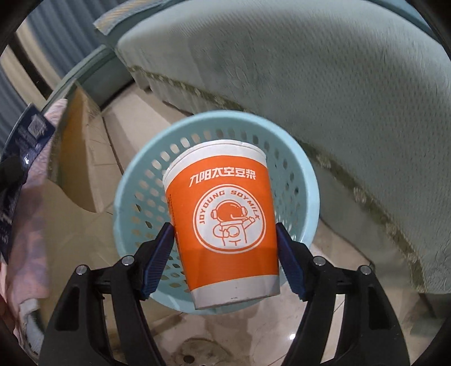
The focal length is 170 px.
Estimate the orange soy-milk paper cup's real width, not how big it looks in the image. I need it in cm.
6.4 centimetres.
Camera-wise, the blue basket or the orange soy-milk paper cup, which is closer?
The orange soy-milk paper cup.
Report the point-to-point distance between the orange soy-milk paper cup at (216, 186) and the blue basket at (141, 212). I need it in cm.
19.9 centimetres.
